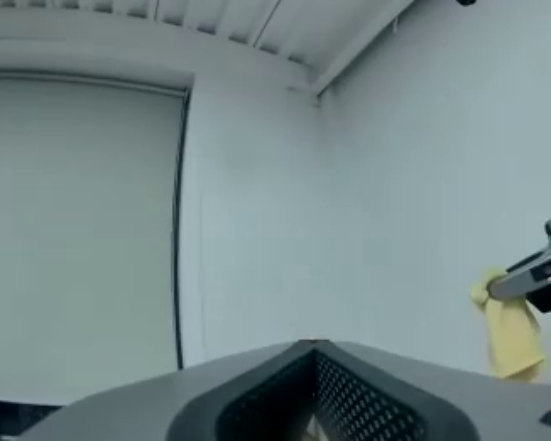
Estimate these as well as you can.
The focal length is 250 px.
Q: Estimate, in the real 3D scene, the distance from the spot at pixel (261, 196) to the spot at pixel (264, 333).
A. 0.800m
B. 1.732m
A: A
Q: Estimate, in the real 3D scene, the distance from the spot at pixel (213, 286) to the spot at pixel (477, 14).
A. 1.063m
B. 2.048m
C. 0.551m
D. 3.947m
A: B
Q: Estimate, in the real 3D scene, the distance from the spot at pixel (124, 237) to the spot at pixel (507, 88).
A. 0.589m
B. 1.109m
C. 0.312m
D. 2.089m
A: D
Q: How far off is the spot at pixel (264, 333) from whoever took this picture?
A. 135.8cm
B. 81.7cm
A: A
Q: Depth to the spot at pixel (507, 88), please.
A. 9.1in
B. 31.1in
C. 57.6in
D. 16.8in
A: B
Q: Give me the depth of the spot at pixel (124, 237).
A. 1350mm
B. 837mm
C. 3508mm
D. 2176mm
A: A
